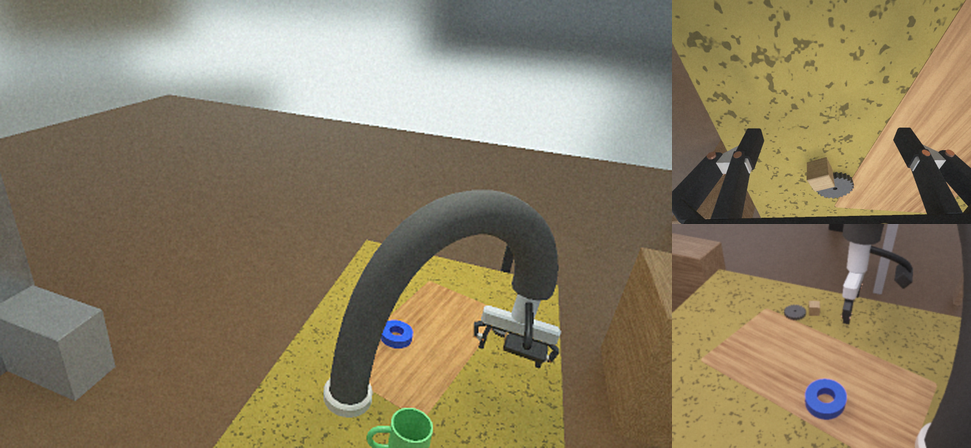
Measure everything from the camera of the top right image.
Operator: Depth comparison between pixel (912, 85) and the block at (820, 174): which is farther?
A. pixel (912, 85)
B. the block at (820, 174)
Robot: B
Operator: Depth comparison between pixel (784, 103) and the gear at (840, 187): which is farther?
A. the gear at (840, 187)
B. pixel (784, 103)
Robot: A
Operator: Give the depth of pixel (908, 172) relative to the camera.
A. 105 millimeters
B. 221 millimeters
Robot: B
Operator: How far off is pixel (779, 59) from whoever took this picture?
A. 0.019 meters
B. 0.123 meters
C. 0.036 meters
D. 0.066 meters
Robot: B
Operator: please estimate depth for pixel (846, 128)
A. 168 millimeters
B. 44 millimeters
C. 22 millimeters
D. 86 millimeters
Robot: A
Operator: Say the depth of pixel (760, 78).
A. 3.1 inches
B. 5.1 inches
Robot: B
